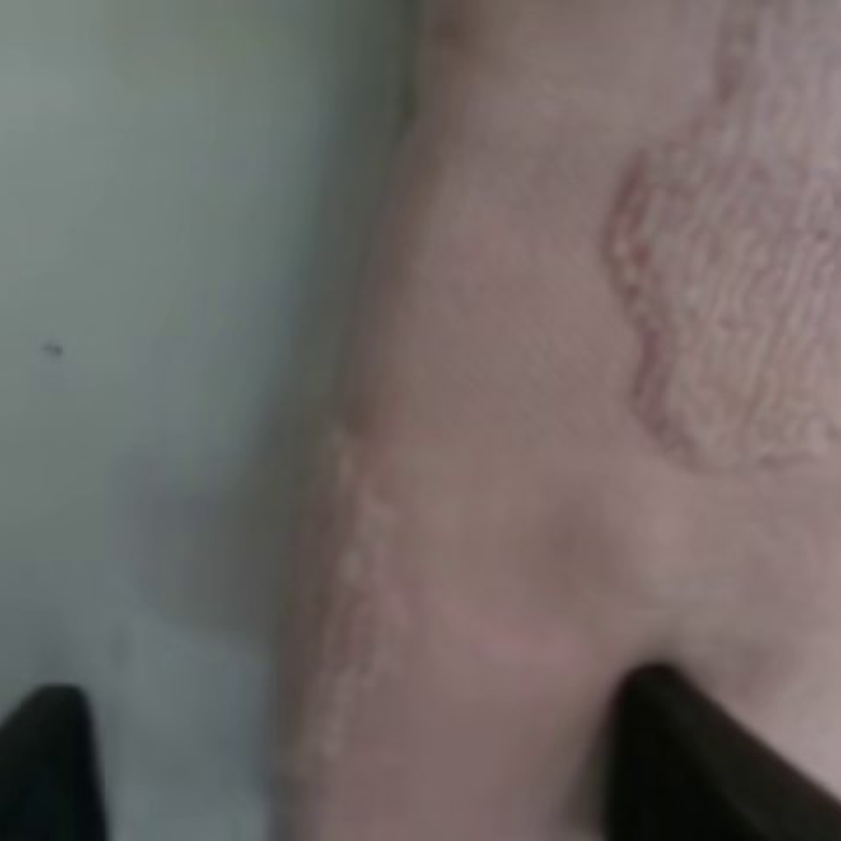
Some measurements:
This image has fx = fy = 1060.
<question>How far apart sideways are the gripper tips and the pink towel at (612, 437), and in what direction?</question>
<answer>0.9 inches to the right</answer>
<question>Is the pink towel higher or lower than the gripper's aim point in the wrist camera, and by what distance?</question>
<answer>1.3 inches up</answer>
